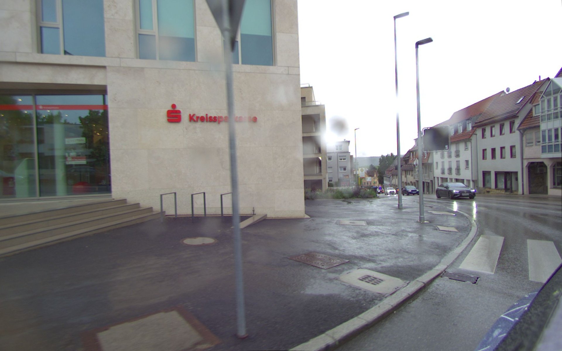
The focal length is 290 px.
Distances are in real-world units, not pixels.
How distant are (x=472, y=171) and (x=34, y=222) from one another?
4961cm

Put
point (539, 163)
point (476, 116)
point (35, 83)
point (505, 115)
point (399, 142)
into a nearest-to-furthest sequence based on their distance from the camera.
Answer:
point (35, 83)
point (399, 142)
point (539, 163)
point (505, 115)
point (476, 116)

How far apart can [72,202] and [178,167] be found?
3.01 metres

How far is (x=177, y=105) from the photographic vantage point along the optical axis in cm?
954

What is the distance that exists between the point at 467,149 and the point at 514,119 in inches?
448

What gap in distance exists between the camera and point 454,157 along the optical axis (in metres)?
48.3

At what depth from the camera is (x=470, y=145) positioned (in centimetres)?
4289

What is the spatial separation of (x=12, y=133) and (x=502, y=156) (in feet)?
198

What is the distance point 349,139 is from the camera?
251 feet

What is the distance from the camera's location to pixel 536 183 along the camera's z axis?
3146cm

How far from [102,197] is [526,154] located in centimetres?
3896

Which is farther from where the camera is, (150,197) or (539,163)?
(539,163)

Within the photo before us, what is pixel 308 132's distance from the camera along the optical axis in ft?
130

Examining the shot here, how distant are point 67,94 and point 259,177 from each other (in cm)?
722

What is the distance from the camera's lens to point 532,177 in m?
31.4

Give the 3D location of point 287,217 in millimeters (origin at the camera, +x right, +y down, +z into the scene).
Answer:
(340, 1522, 10140)

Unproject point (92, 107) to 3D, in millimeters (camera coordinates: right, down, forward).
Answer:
(-6105, -2041, 9574)

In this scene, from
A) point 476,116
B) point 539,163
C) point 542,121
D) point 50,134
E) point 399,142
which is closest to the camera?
point 399,142

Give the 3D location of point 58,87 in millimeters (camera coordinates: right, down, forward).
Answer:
(-7012, -2611, 9330)

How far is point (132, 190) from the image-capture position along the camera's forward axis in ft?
30.0

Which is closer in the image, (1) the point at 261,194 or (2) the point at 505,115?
(1) the point at 261,194

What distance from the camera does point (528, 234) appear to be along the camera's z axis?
311 inches

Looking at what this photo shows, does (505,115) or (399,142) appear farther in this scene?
(505,115)
